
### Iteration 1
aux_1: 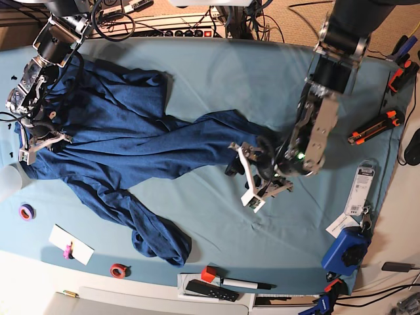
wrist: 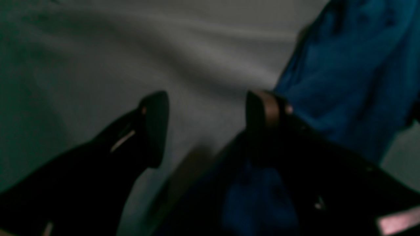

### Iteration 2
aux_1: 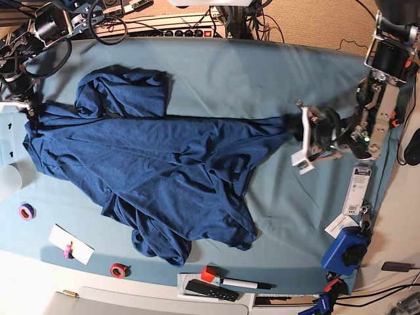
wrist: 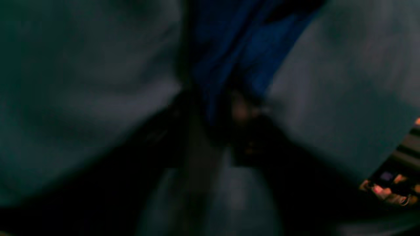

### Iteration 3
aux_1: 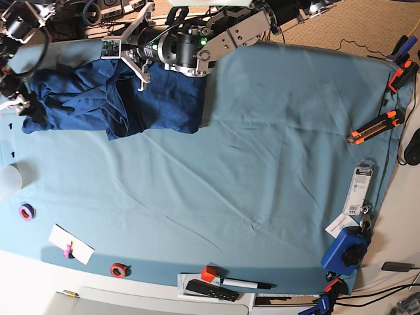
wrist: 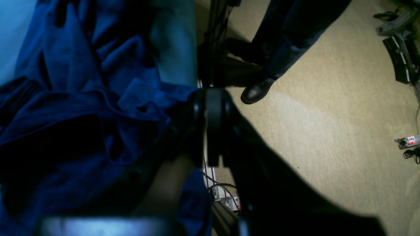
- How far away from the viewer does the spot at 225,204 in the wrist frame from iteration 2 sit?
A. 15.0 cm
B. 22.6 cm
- A. 15.0 cm
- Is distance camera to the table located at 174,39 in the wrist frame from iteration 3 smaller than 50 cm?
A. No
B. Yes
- B. Yes
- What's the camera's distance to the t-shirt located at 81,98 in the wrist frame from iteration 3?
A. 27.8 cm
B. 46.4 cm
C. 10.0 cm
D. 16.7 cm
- D. 16.7 cm
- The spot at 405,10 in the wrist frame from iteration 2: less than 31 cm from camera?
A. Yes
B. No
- A. Yes
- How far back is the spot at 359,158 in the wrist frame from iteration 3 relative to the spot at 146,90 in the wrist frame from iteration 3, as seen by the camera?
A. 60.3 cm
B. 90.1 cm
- B. 90.1 cm
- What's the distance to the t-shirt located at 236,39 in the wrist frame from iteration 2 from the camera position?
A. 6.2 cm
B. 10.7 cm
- B. 10.7 cm
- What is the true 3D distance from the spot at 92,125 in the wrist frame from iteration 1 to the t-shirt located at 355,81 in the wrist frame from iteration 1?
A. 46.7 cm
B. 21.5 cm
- B. 21.5 cm
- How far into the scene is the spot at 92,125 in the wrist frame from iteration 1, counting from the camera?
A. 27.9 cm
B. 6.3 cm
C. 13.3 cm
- C. 13.3 cm
